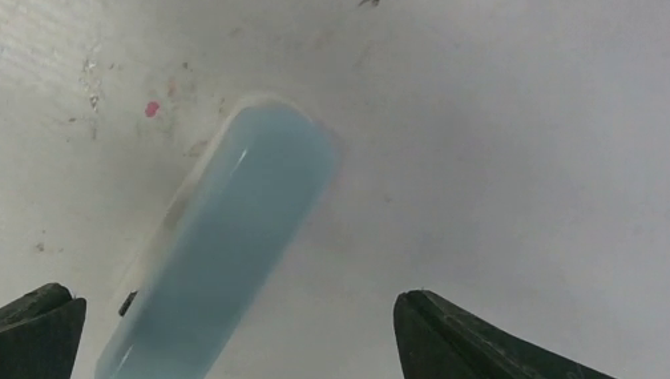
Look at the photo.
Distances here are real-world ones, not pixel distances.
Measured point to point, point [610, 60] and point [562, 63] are 1.6 centimetres apart.
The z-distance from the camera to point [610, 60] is 20.6 centimetres.
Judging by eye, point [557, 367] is 9.3 centimetres from the camera.
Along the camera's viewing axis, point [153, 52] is 17.4 centimetres out.
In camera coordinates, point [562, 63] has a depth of 20.3 centimetres.
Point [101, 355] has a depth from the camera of 20.8 centimetres.
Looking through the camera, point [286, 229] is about 19.7 centimetres away.
